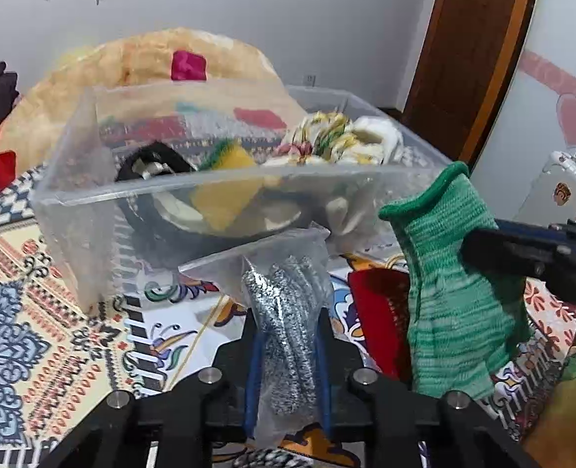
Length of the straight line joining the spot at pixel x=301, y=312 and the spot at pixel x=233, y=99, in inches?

8.7 inches

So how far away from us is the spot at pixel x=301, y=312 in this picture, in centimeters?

11.8 centimeters

